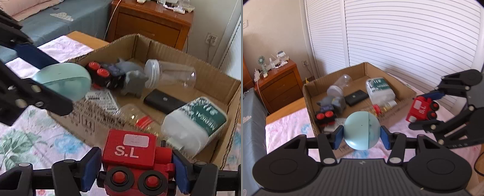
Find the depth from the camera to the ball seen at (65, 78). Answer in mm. Approximately 183 millimetres
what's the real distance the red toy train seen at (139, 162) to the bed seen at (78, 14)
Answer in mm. Approximately 936 millimetres
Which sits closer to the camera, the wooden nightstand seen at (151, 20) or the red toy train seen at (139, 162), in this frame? The red toy train
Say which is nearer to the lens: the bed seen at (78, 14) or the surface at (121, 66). The surface at (121, 66)
